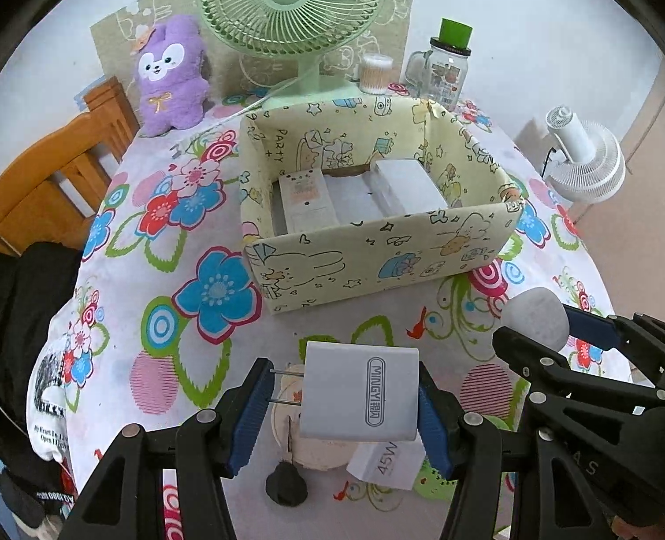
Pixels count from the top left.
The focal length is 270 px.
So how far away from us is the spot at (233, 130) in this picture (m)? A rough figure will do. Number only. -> 0.36
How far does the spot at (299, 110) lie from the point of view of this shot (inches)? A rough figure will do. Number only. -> 8
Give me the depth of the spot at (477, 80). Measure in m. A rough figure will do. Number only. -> 0.47
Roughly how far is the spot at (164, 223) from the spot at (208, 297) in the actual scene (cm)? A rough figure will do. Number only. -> 12
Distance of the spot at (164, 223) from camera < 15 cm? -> No.
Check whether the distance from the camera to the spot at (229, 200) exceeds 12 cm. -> Yes.
